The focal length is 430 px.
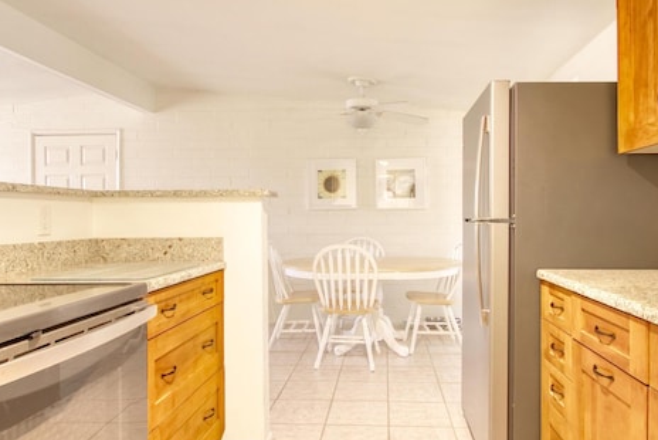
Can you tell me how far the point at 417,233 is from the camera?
14.1 ft

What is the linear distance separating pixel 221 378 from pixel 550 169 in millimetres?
1669

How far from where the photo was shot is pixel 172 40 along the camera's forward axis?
3.06 metres

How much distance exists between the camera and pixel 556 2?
6.71ft

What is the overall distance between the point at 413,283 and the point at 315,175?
148 centimetres

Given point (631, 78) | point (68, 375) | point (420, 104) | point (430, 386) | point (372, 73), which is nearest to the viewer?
point (68, 375)

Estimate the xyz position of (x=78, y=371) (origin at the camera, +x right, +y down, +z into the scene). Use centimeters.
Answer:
(-60, 37, 110)

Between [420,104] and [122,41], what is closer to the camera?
[122,41]

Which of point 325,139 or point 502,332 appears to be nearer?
point 502,332

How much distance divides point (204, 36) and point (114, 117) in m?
2.10

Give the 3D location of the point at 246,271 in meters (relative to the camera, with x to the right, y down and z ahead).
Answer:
(-0.38, 0.24, 2.02)

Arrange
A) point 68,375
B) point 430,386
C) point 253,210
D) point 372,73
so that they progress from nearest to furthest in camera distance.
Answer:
1. point 68,375
2. point 253,210
3. point 430,386
4. point 372,73

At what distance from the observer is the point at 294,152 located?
4.42m

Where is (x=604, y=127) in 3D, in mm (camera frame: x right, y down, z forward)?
(1069, -360, 1569)

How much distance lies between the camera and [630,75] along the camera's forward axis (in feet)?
4.78

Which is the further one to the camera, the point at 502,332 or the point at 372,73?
the point at 372,73

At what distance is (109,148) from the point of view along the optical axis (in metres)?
4.54

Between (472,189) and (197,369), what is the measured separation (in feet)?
4.70

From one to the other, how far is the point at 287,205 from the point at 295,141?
25.9 inches

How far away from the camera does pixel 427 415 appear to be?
233 cm

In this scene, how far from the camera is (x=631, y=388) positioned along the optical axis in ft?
3.48

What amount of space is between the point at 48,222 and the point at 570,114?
2046 millimetres

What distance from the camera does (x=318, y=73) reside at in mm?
3491
